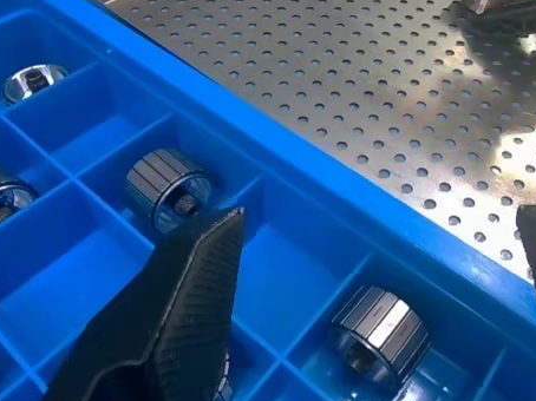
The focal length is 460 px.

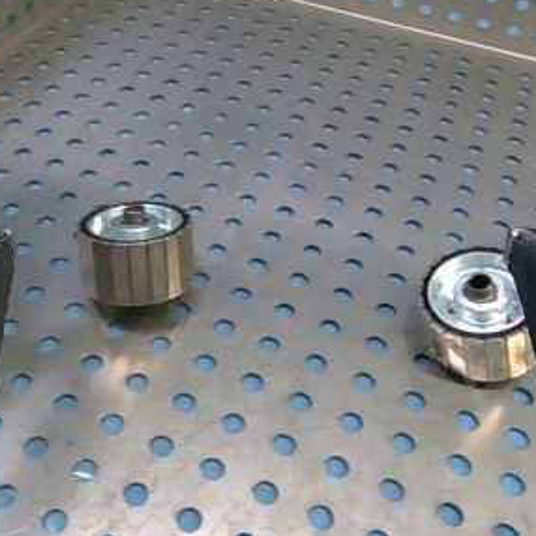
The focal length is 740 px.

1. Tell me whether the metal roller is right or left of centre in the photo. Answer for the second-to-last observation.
right
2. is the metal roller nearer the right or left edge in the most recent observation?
left
